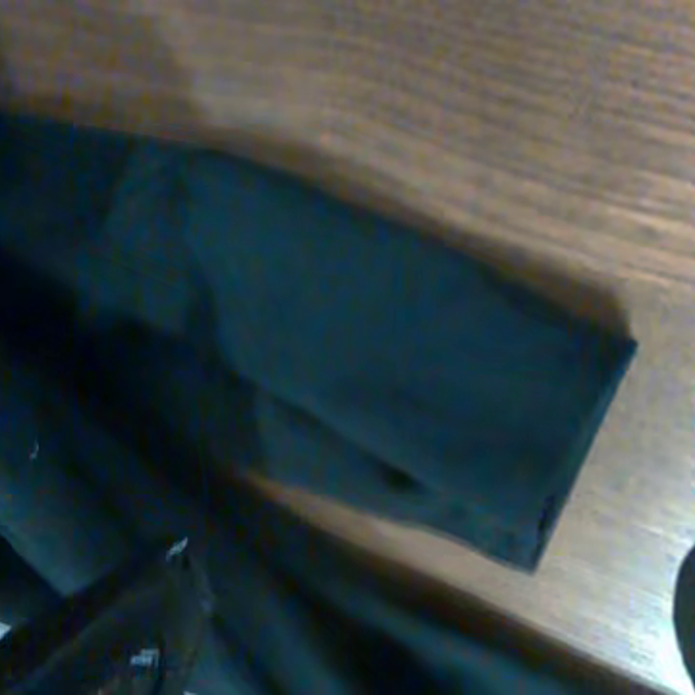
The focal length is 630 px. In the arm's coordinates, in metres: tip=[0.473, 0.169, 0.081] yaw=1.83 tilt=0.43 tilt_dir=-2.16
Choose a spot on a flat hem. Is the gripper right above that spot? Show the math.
Flat hem: pixel (568, 444)
Where the gripper would land: (518, 451)
Error right in the picture: about 0.013 m
Error up in the picture: about 0.003 m
Picture right, in the arm's axes = (cos(yaw), sin(yaw)) = (cos(1.83), sin(1.83)) = (-0.256, 0.967)
Picture up, in the arm's axes = (-sin(yaw), cos(yaw)) = (-0.967, -0.256)
Move = error right * picture right + error up * picture up = 0.013 * (-0.256, 0.967) + 0.003 * (-0.967, -0.256) = (-0.006, 0.012) m
Target = tip + move = (0.473, 0.169) + (-0.006, 0.012) = (0.467, 0.181) m
Length of the move = sqrt((-0.006)^2 + 0.012^2) = 0.013 m
Lined up (within 0.02 m)? 0.013 < 0.02, so yes
